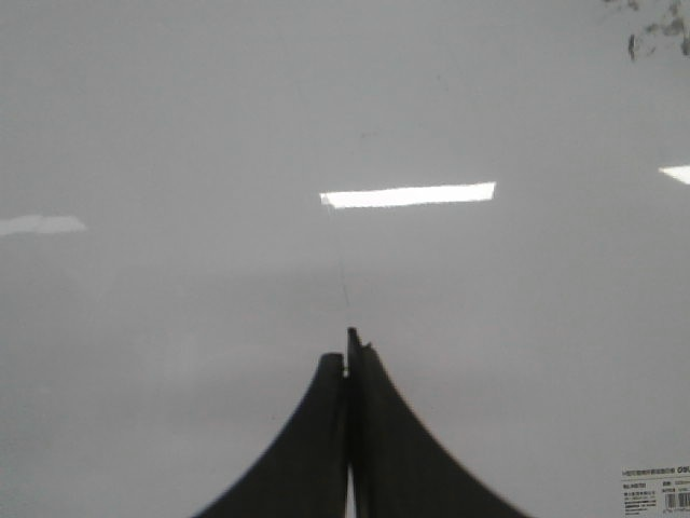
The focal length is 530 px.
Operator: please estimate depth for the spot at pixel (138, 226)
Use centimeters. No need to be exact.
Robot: approximately 32 cm
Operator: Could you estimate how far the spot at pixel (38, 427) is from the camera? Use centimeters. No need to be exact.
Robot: approximately 33 cm
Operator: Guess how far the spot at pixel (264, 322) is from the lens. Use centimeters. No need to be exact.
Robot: approximately 32 cm
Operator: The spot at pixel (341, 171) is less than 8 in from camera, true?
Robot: no
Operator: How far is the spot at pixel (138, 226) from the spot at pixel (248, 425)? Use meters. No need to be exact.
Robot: approximately 0.14 m
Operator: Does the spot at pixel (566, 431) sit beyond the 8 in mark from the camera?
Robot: yes
